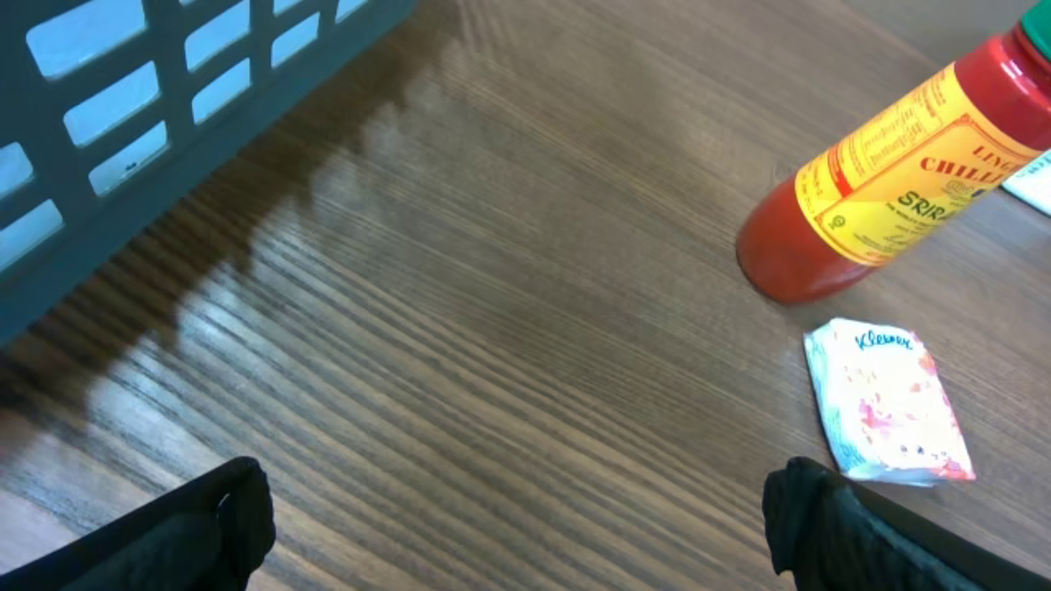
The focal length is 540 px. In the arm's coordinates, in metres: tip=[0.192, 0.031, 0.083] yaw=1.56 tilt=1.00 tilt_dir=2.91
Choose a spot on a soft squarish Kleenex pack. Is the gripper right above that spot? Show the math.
Soft squarish Kleenex pack: at (887, 404)
Spot straight below the gripper: (428, 533)
Error right in the image ≈ 0.197 m
Error up in the image ≈ 0.059 m
Image right, in the arm's axes = (cos(yaw), sin(yaw)) = (cos(1.56), sin(1.56)) = (0.011, 1.000)
Image up, in the arm's axes = (-sin(yaw), cos(yaw)) = (-1.000, 0.011)
Move = error right * image right + error up * image up = 0.197 * (0.011, 1.000) + 0.059 * (-1.000, 0.011) = (-0.057, 0.198) m
New position = tip + move = (0.192, 0.031) + (-0.057, 0.198) = (0.135, 0.229) m
Distance to move = sqrt((-0.057)^2 + 0.198^2) = 0.206 m
Lined up (within 0.02 m)? 0.206 >= 0.02, so no
